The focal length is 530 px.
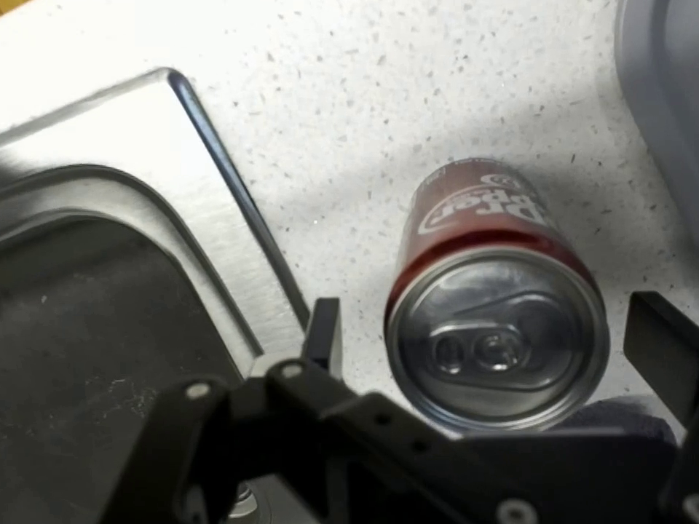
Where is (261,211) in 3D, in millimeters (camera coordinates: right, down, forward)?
(-38, -22, 233)

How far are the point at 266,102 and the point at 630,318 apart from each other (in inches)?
6.10

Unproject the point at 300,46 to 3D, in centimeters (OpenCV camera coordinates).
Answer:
(-1.9, -8.3, 20.7)

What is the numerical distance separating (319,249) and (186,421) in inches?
5.48

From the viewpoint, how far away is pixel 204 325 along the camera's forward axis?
0.259m

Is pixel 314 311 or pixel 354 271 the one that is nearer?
pixel 314 311

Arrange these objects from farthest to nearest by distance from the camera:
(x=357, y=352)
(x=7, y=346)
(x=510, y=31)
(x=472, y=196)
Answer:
(x=7, y=346)
(x=357, y=352)
(x=510, y=31)
(x=472, y=196)

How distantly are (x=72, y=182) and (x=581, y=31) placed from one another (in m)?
0.211

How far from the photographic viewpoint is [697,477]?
73mm

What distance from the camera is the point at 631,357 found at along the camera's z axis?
0.153 metres

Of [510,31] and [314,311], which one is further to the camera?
[510,31]

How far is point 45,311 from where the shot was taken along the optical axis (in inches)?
12.60

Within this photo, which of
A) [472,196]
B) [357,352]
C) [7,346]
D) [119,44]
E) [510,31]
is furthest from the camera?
[7,346]

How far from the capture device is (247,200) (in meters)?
0.229

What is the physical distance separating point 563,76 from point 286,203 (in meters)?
0.121

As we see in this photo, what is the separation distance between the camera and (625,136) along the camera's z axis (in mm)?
200

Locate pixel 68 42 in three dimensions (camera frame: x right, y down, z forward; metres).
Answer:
(-0.110, -0.087, 0.219)

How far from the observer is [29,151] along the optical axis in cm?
23.1

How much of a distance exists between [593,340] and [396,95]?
12.4 cm

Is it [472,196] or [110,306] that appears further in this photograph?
[110,306]

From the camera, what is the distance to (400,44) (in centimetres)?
20.2

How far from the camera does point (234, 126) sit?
0.728 ft

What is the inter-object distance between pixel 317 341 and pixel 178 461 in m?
0.048
